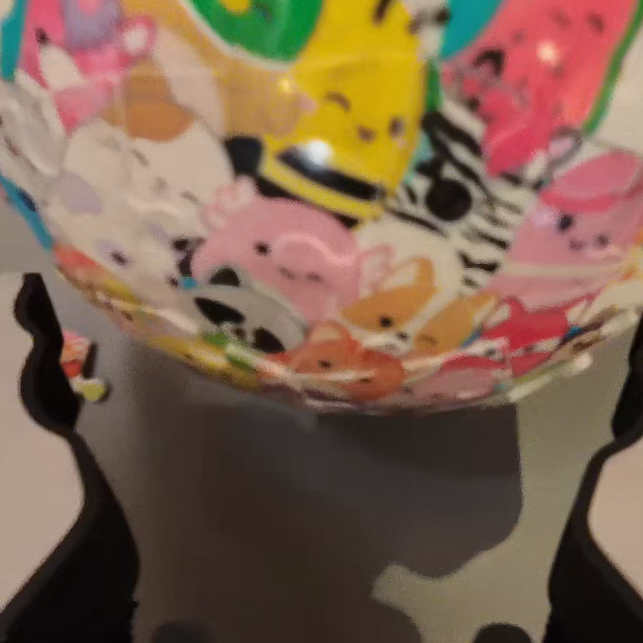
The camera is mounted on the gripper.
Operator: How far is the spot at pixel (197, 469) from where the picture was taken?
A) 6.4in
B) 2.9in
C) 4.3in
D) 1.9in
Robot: A) 6.4in
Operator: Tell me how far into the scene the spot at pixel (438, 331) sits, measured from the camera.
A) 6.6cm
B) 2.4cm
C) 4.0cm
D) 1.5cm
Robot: A) 6.6cm
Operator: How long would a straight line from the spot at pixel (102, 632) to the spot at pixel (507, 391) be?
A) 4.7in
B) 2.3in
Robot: B) 2.3in
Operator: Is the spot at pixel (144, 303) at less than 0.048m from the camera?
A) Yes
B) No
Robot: B) No
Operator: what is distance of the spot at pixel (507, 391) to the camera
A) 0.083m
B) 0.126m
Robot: A) 0.083m
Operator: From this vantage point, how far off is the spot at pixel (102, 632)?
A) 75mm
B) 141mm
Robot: A) 75mm
